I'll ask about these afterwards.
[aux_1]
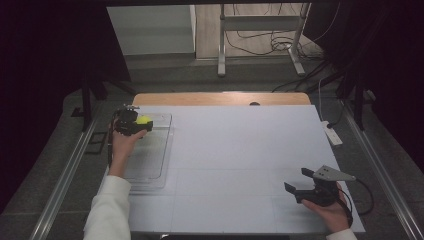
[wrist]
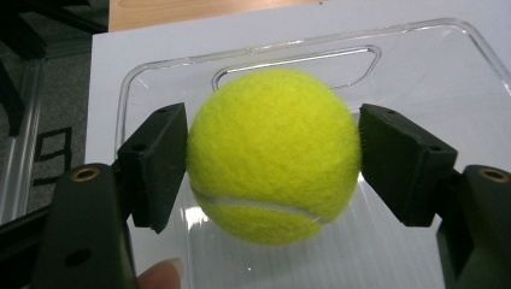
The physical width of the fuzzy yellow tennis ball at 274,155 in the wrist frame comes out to 0.053 metres.
